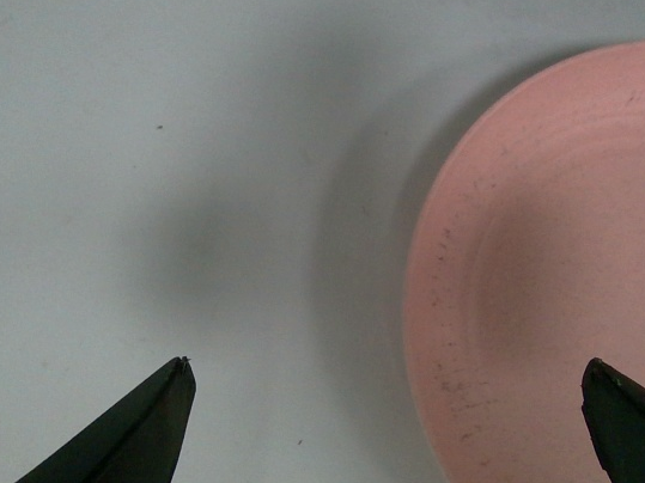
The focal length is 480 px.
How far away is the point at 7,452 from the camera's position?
0.649ft

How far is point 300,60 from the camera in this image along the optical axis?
0.743 feet

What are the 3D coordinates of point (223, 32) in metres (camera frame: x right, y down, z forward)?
(-0.047, -0.099, 0.231)

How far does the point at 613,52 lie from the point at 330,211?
131mm

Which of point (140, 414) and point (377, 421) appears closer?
point (140, 414)

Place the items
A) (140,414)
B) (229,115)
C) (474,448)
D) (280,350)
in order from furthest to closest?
(229,115), (280,350), (474,448), (140,414)

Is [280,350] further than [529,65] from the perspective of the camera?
No

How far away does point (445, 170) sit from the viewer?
0.607ft

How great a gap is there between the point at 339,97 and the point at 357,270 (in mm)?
81

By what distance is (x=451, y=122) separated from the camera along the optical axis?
218 millimetres

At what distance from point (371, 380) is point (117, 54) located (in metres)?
0.19

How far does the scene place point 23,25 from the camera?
235 millimetres

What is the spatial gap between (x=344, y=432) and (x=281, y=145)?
0.419ft

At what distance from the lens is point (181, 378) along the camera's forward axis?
0.09 metres

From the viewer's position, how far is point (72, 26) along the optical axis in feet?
0.77

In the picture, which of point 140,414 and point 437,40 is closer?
point 140,414

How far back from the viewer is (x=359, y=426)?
7.64 inches

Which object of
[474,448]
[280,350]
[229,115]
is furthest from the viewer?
[229,115]

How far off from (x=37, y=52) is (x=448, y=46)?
0.19m

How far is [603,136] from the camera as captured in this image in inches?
8.33

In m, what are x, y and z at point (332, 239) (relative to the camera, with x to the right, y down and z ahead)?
(0.004, -0.001, 0.209)

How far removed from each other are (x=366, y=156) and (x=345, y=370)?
95 millimetres

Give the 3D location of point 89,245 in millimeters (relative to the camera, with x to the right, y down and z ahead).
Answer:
(-103, 2, 213)
